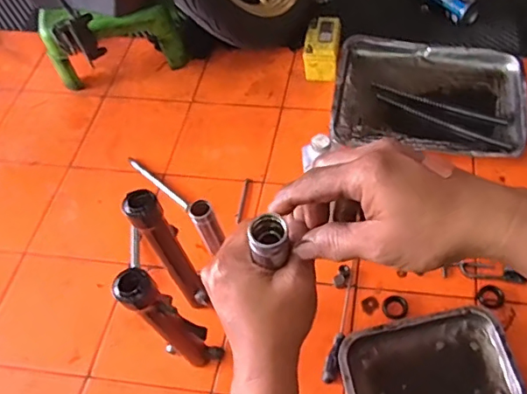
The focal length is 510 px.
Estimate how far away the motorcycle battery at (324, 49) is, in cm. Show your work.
Endpoints: (326, 16), (316, 82)
Actual size ≈ 14.5 cm
Size in the image = sqrt((326 - 316)^2 + (82 - 16)^2) = 67 px
Depth = focal length * actual size / size in the image = 510 * 14.5 / 67 = 110.4 cm
